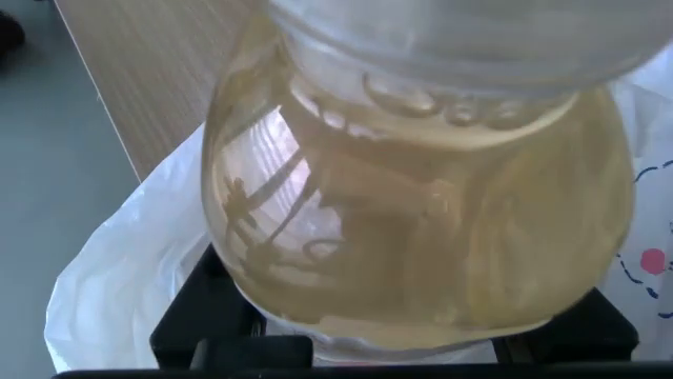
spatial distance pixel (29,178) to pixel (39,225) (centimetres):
20.6
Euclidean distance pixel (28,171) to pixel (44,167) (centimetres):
4.6
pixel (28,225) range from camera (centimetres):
100.2
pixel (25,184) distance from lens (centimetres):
108.6
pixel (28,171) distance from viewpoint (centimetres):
111.5
